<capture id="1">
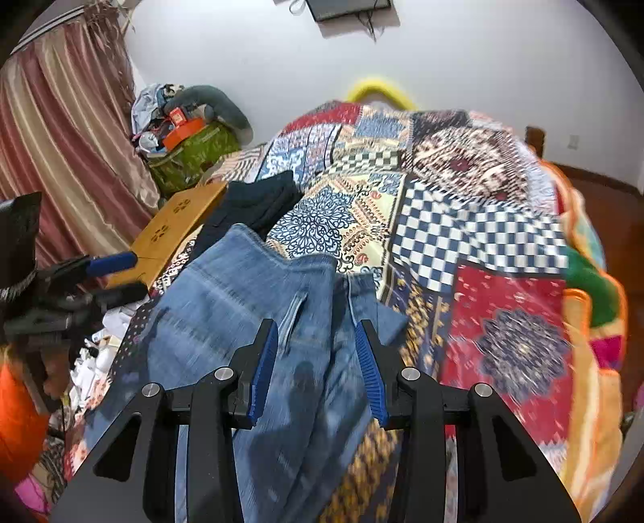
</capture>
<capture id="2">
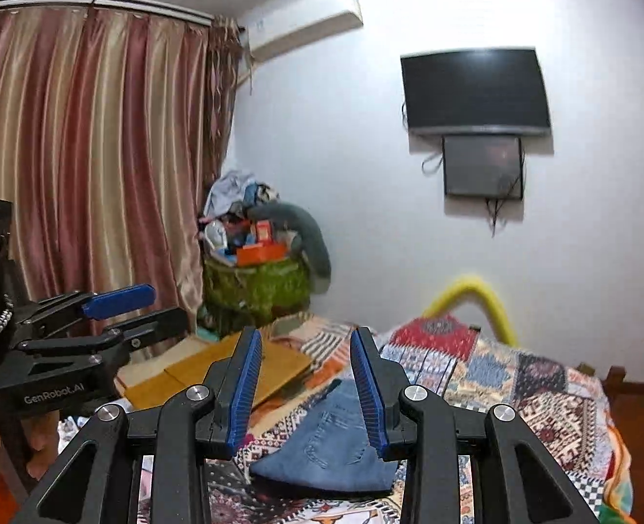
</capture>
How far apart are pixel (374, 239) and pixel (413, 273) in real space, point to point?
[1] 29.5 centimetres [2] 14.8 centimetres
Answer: 1
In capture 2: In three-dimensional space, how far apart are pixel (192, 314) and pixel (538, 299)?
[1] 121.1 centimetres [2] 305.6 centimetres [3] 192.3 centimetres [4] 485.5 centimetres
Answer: 3
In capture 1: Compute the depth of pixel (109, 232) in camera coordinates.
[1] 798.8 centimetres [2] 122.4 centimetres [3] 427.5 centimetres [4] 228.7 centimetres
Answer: 2
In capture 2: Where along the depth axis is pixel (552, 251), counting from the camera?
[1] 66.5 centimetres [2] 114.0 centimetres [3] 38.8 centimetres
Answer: 2
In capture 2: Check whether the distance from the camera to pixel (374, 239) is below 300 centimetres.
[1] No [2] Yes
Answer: 2
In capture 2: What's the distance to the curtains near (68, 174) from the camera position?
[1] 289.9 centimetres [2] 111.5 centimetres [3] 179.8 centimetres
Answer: 2
